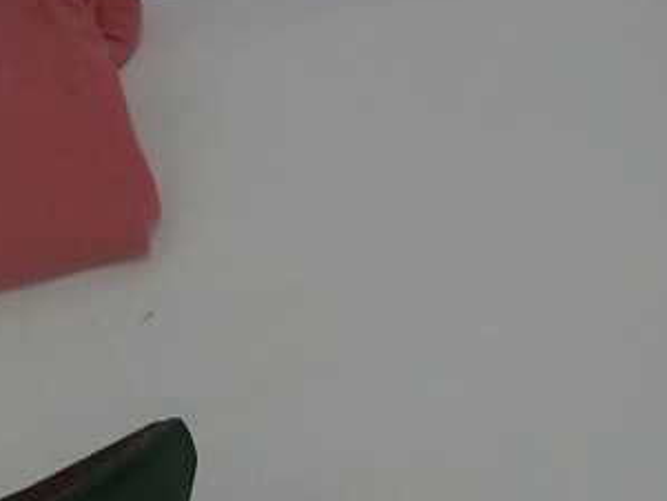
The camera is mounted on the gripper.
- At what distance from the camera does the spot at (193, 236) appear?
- Looks like 491 millimeters.
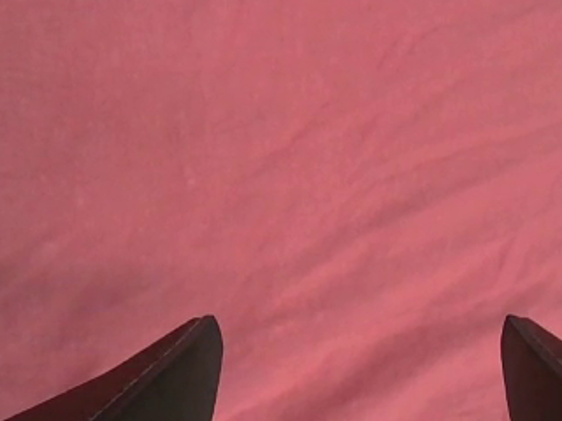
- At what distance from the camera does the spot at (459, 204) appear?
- Looks like 307 millimeters.
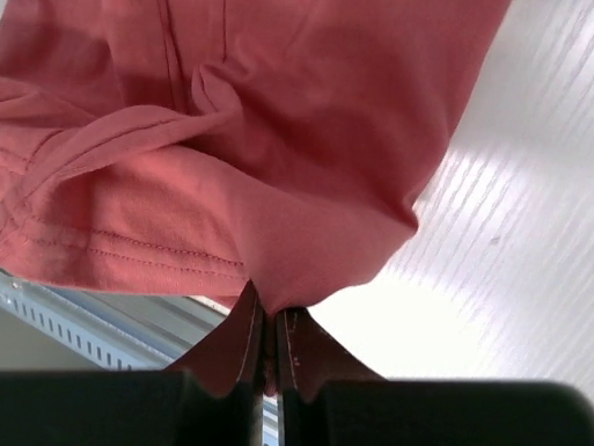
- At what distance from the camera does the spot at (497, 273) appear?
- Looks like 218 millimeters.
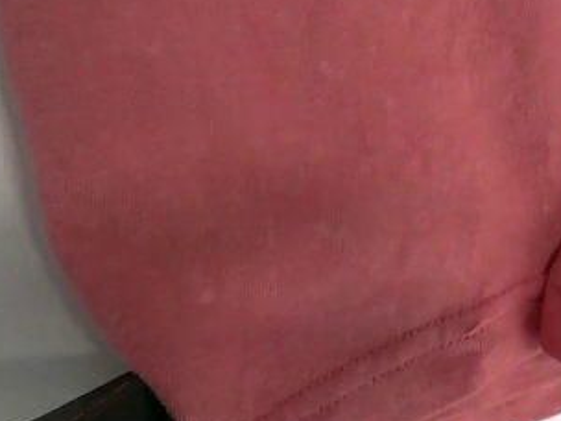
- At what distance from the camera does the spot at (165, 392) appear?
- Looks like 144 millimeters.
